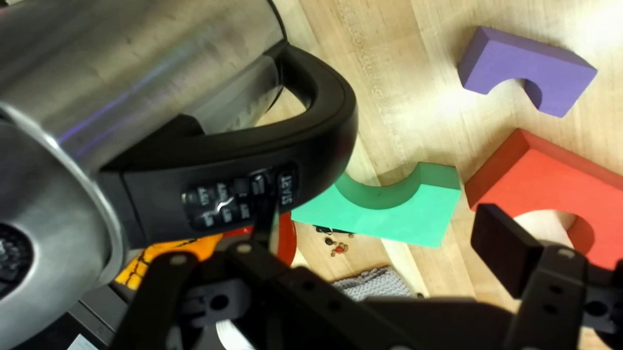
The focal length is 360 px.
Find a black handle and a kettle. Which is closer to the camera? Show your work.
Black handle: at (182, 158), depth ≈ 13.4 cm
Kettle: at (143, 80), depth ≈ 15.8 cm
Comparison: 13.4 < 15.8
Closer: black handle
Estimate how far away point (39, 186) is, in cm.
12.7
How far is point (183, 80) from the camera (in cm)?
17.6
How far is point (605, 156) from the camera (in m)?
0.31
